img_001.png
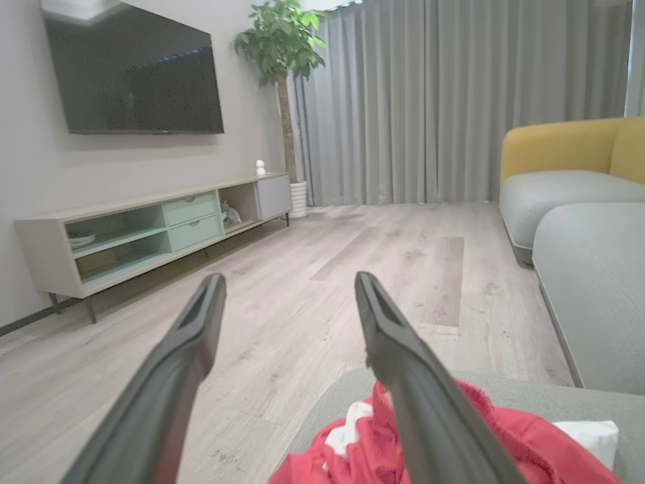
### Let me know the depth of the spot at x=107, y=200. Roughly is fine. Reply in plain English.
It's about 6 feet away.

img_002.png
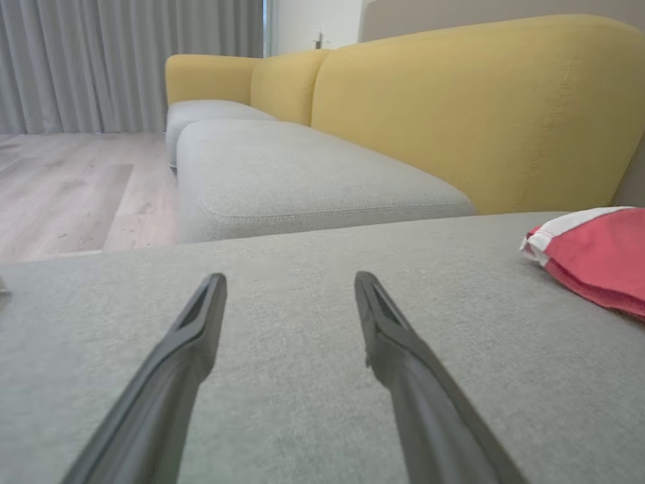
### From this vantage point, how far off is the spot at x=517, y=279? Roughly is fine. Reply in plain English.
I'd say 1 foot.

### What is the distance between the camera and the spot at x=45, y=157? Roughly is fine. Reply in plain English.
About 6 feet.

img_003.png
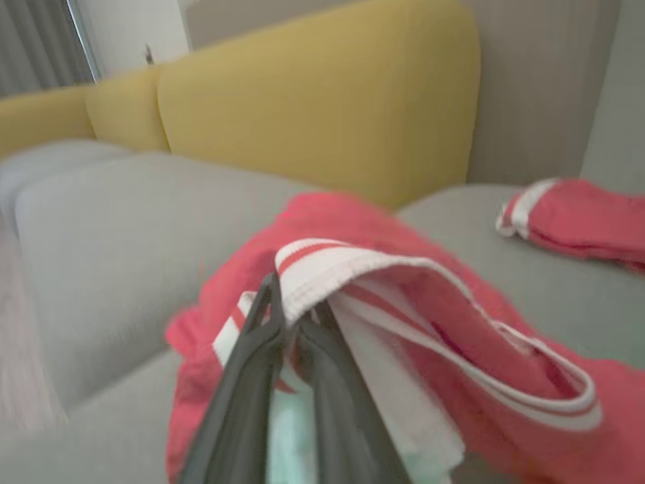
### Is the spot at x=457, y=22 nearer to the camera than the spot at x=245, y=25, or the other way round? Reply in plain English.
The spot at x=457, y=22 is in front.

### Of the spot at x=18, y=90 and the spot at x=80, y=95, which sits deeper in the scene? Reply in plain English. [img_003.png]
The spot at x=18, y=90.

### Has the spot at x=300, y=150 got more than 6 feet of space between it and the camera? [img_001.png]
yes

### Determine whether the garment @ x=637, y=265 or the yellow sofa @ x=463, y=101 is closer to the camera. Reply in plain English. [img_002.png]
Pretty sure it's the garment.

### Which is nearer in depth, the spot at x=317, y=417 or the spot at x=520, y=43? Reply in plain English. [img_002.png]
the spot at x=317, y=417

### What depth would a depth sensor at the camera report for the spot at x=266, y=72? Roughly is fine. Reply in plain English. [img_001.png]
It's roughly 10 feet from the lens.

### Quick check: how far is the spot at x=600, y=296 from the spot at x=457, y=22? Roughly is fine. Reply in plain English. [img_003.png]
Looks like 2 feet.

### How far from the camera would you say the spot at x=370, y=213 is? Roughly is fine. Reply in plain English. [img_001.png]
It's about 11 feet away.

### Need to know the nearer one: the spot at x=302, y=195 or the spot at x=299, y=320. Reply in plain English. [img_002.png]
Closer: the spot at x=299, y=320

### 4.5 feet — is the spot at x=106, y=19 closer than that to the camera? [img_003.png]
no

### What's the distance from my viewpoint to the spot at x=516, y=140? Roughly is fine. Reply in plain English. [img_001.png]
Roughly 8 feet.

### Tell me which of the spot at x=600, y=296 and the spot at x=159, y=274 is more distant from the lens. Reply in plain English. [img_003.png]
I'd go with the spot at x=159, y=274.

